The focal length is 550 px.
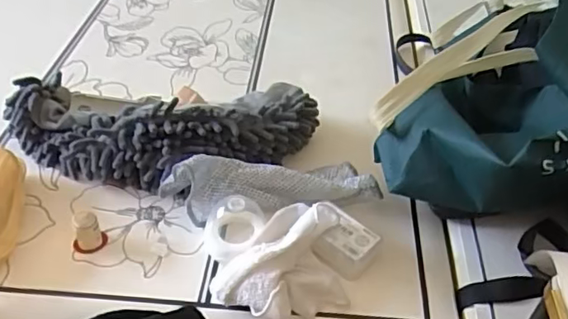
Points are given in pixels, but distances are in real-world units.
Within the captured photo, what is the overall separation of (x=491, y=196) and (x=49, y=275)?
403mm

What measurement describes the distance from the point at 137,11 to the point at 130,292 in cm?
54.3

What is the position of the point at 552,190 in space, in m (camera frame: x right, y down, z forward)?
(0.277, 0.032, 0.546)

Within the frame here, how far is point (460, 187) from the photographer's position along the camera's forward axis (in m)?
0.49

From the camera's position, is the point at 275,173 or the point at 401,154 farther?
the point at 275,173

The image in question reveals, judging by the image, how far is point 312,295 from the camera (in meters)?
0.48

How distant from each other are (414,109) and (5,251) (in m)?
0.39

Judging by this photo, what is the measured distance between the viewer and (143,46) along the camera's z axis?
0.81 metres

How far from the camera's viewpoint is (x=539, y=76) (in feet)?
1.69

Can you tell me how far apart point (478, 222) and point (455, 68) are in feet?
0.57

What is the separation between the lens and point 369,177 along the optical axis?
0.57m

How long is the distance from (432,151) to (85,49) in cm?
53.9

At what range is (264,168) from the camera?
56.5 cm

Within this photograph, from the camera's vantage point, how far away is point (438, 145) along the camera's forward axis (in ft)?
1.59

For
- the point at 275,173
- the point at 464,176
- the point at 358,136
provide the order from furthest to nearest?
the point at 358,136 > the point at 275,173 > the point at 464,176

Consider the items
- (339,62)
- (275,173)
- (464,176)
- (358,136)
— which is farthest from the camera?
(339,62)

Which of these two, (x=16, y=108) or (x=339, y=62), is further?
(x=339, y=62)

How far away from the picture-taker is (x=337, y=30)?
35.67 inches

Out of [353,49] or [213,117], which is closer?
[213,117]

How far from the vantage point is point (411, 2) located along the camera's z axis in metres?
1.08

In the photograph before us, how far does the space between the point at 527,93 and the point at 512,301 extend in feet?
0.66

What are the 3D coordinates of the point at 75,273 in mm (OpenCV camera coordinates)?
(-189, 104, 517)

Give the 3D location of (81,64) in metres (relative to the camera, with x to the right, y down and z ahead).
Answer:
(-0.273, -0.129, 0.773)
